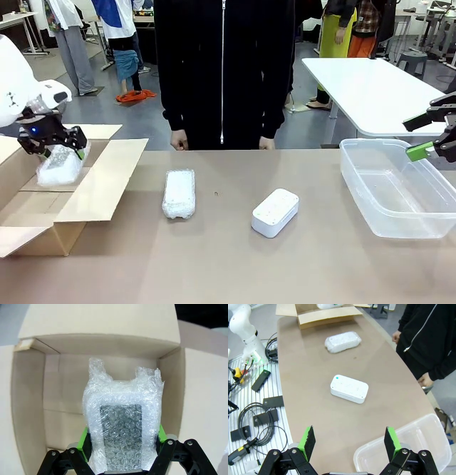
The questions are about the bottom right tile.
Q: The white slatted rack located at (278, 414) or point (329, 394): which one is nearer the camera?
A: Point (329, 394).
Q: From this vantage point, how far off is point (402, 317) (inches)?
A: 27.2 in.
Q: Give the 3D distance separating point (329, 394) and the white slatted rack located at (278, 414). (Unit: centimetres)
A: 31.1 cm.
